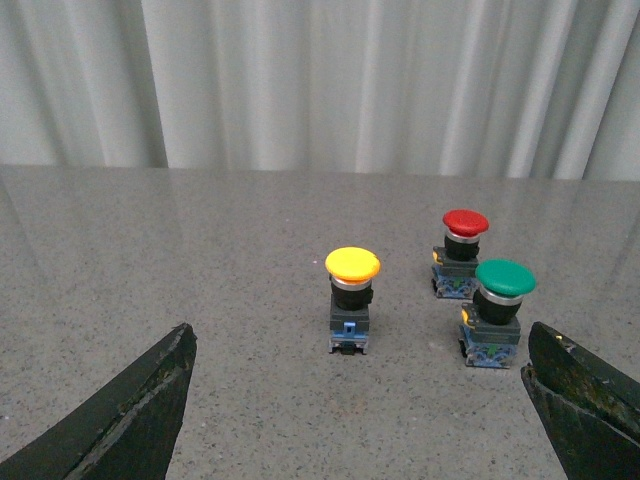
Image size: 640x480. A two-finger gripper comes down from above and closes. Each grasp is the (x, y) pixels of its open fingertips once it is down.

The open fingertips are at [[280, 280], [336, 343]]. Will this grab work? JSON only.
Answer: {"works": false, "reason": "misses"}

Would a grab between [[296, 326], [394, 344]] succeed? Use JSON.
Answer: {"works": false, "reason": "misses"}

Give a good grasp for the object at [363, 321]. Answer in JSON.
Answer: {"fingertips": [[309, 293], [389, 297]]}

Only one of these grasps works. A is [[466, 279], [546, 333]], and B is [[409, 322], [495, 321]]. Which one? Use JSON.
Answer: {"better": "A", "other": "finger_hits_object"}

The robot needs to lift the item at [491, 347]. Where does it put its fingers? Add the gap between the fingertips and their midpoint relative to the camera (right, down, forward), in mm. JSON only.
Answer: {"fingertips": [[453, 294], [540, 320]], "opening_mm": 60, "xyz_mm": [125, 44, 284]}

